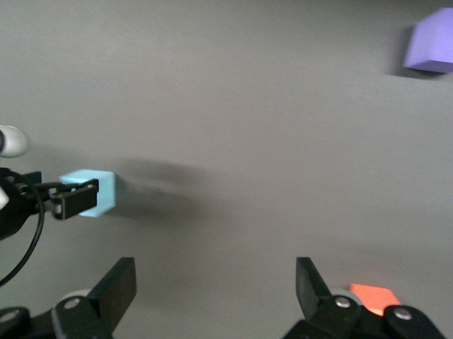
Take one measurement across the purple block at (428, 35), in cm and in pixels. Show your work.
Physical size: about 6.7 cm
Edges: (428, 16), (428, 70)
Apparent size = 70 - 16 = 54 px
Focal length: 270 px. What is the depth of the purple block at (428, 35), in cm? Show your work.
Depth = focal length * physical size / apparent size = 270 * 6.7 / 54 = 33.5 cm
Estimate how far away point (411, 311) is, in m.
0.096
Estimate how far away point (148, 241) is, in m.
0.491
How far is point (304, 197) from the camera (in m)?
0.444
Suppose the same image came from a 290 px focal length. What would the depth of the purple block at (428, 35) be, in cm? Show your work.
Depth = focal length * physical size / apparent size = 290 * 6.7 / 54 = 36.0 cm
